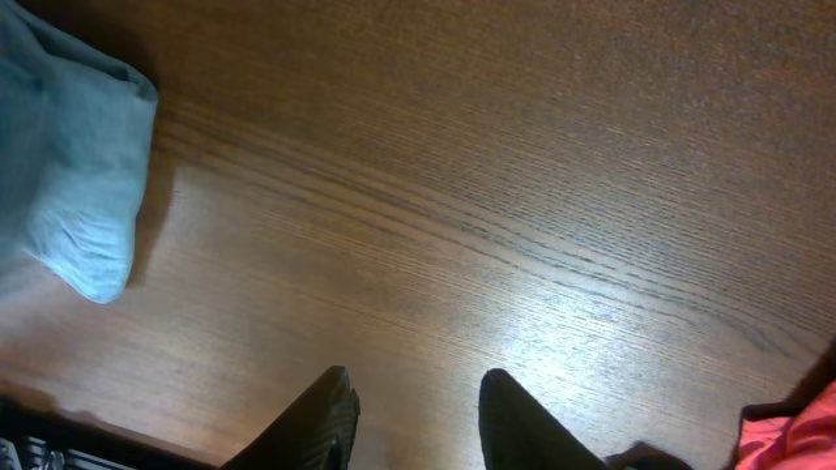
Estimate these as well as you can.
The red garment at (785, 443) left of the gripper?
No
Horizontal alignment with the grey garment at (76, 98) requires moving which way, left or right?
Left
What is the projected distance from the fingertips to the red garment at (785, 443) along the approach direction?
122 millimetres
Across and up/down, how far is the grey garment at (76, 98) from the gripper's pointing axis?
Left: 174 millimetres / up: 45 millimetres
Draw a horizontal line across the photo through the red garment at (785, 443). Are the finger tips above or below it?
Above
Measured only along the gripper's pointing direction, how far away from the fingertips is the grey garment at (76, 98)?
152 millimetres
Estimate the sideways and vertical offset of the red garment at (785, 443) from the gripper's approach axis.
Right: 241 millimetres / down: 166 millimetres
